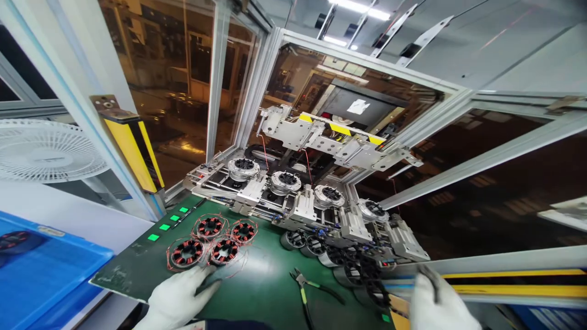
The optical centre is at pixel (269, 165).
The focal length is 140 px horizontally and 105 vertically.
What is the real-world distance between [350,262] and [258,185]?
0.40 metres

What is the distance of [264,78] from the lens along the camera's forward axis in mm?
767

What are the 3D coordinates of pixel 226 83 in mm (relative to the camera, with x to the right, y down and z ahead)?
(-808, -2057, 2730)

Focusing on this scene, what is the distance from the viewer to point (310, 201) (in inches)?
16.12

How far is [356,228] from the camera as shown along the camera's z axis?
1.242ft

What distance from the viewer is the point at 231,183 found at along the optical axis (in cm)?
56.8

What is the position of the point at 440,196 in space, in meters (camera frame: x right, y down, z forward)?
(3.044, 0.752, 2.541)

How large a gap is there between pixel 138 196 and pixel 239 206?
0.964 feet

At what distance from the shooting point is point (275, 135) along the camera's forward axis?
1.888 ft

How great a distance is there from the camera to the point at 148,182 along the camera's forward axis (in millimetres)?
339

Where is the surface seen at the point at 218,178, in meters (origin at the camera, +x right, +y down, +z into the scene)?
(-0.223, 0.078, 0.625)

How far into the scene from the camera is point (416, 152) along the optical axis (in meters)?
3.37

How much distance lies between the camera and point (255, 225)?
42.5cm

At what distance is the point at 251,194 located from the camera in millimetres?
374

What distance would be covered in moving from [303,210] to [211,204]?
0.33 meters

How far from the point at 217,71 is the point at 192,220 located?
2.100 feet

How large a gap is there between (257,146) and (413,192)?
87.1 centimetres

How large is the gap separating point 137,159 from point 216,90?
0.43 metres
